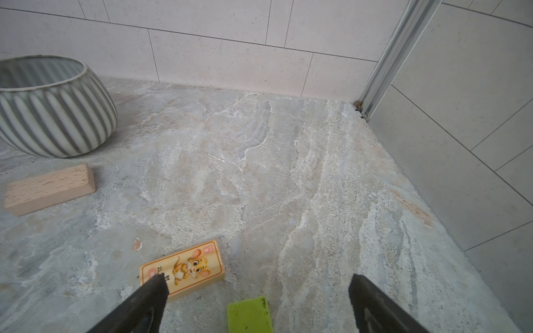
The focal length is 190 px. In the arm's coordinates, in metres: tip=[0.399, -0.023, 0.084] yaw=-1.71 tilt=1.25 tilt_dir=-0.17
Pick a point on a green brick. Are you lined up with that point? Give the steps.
Green brick: pixel (249, 314)
Going straight down, the gripper lands at: (245, 314)
Gap right in the image ≈ 0.003 m
Gap up in the image ≈ 0.000 m
Image right, in the arm's axes = (cos(yaw), sin(yaw)) = (cos(-1.71), sin(-1.71)) = (-0.139, -0.990)
Image up, in the arm's axes = (-sin(yaw), cos(yaw)) = (0.990, -0.139)
Move = gap right × image right + gap up × image up = 0.003 × (-0.139, -0.990) + 0.000 × (0.990, -0.139) = (0.000, -0.003) m
Target = tip + move = (0.399, -0.023) + (0.000, -0.003) = (0.399, -0.026) m
Length of the move = √(0.000² + (-0.003)²) = 0.003 m
Lined up (within 0.02 m)? 0.003 < 0.02, so yes
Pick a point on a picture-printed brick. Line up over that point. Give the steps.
Picture-printed brick: pixel (185, 266)
Going straight down, the gripper lands at: (245, 314)
Gap right in the image ≈ -0.049 m
Gap up in the image ≈ 0.028 m
Image right, in the arm's axes = (cos(yaw), sin(yaw)) = (cos(-1.71), sin(-1.71)) = (-0.139, -0.990)
Image up, in the arm's axes = (-sin(yaw), cos(yaw)) = (0.990, -0.139)
Move = gap right × image right + gap up × image up = -0.049 × (-0.139, -0.990) + 0.028 × (0.990, -0.139) = (0.035, 0.045) m
Target = tip + move = (0.399, -0.023) + (0.035, 0.045) = (0.434, 0.022) m
Length of the move = √(0.035² + 0.045²) = 0.057 m
Lined up before the move (within 0.02 m)? 0.057 ≥ 0.02, so no
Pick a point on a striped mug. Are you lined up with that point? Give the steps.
Striped mug: pixel (55, 110)
Going straight down, the gripper lands at: (245, 314)
Gap right in the image ≈ -0.185 m
Gap up in the image ≈ 0.135 m
Image right, in the arm's axes = (cos(yaw), sin(yaw)) = (cos(-1.71), sin(-1.71)) = (-0.139, -0.990)
Image up, in the arm's axes = (-sin(yaw), cos(yaw)) = (0.990, -0.139)
Move = gap right × image right + gap up × image up = -0.185 × (-0.139, -0.990) + 0.135 × (0.990, -0.139) = (0.159, 0.164) m
Target = tip + move = (0.399, -0.023) + (0.159, 0.164) = (0.558, 0.141) m
Length of the move = √(0.159² + 0.164²) = 0.228 m
Lined up (within 0.02 m)? 0.228 ≥ 0.02, so no
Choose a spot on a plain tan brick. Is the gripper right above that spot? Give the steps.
Plain tan brick: pixel (48, 189)
Going straight down, the gripper lands at: (245, 314)
Gap right in the image ≈ -0.188 m
Gap up in the image ≈ 0.089 m
Image right, in the arm's axes = (cos(yaw), sin(yaw)) = (cos(-1.71), sin(-1.71)) = (-0.139, -0.990)
Image up, in the arm's axes = (-sin(yaw), cos(yaw)) = (0.990, -0.139)
Move = gap right × image right + gap up × image up = -0.188 × (-0.139, -0.990) + 0.089 × (0.990, -0.139) = (0.114, 0.174) m
Target = tip + move = (0.399, -0.023) + (0.114, 0.174) = (0.513, 0.151) m
Length of the move = √(0.114² + 0.174²) = 0.208 m
Lined up (within 0.02 m)? 0.208 ≥ 0.02, so no
